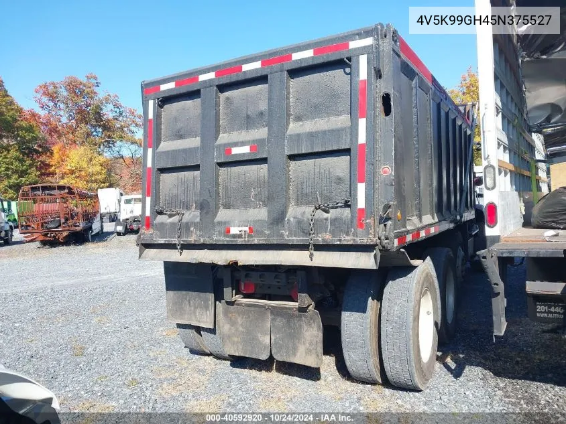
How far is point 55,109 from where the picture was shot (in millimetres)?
37703

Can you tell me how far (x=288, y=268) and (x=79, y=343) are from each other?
3.23 meters

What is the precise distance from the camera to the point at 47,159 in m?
34.1

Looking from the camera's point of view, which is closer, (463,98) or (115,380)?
(115,380)

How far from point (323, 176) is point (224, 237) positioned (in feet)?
3.59

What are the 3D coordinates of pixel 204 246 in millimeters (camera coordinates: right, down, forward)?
(-749, 331, 4093)

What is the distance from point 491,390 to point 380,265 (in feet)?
4.79

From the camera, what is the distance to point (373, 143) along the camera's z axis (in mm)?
3317

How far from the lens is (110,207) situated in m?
33.9

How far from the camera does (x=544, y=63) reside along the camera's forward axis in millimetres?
5381

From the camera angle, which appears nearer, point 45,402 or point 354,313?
point 45,402

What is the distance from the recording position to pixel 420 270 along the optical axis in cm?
398

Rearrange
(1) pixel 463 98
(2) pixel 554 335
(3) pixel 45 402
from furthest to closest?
(1) pixel 463 98 > (2) pixel 554 335 > (3) pixel 45 402

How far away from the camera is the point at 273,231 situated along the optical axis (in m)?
3.70

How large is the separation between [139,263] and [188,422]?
32.4ft

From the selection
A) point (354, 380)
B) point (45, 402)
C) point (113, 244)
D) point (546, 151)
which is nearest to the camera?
point (45, 402)

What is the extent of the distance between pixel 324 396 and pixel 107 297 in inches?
223

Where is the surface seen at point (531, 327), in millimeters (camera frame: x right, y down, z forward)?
(3087, 1433, 5354)

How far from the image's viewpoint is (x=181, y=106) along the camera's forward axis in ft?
14.3

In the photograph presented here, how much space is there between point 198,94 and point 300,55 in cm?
117

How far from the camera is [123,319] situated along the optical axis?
21.6ft

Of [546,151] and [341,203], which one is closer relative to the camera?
[341,203]

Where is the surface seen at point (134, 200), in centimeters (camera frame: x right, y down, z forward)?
(-805, -62, 2334)
